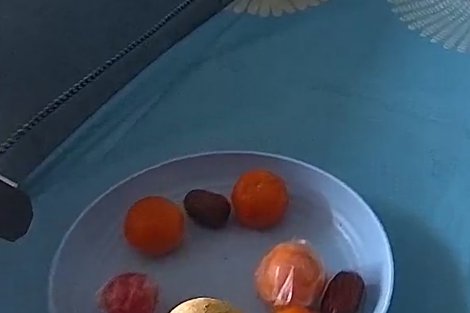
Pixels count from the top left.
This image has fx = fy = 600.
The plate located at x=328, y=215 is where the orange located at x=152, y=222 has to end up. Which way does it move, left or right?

right

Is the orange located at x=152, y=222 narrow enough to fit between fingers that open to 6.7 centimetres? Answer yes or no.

yes

